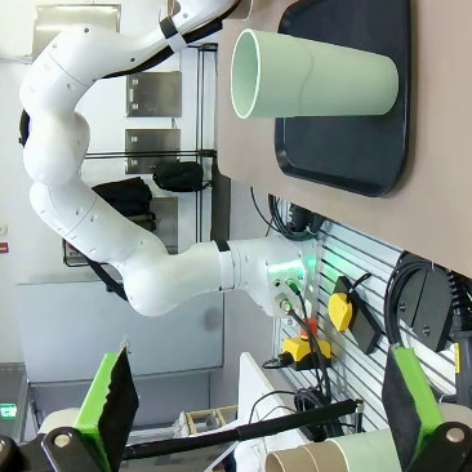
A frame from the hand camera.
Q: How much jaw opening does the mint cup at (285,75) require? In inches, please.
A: Somewhere near 2.9 in.
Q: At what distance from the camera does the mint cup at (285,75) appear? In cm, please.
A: Its depth is about 40.5 cm.
